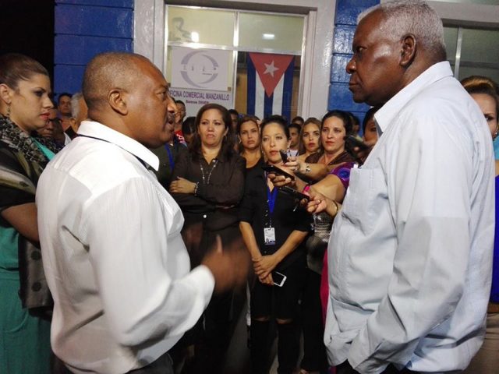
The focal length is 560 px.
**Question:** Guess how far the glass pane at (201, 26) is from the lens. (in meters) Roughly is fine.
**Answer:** 4.8

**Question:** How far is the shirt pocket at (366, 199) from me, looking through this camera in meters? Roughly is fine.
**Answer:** 1.6

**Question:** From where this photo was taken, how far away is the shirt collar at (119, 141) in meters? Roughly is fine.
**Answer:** 1.6

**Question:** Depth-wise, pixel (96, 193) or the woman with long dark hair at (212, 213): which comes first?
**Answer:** pixel (96, 193)

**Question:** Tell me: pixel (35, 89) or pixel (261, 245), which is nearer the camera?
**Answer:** pixel (35, 89)

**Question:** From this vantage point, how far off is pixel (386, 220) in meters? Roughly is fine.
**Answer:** 1.6

